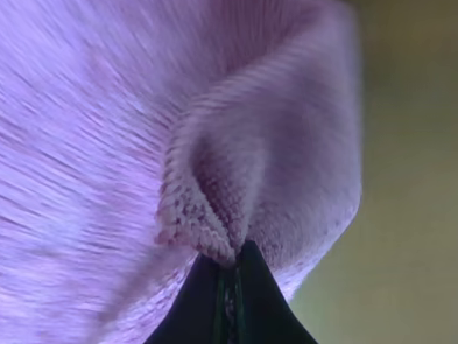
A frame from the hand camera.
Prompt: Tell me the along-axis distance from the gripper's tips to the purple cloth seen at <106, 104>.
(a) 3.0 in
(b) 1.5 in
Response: a

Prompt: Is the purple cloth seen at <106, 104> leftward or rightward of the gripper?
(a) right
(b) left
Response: b

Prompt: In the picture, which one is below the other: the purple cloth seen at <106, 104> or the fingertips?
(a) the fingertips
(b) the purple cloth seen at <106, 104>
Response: a

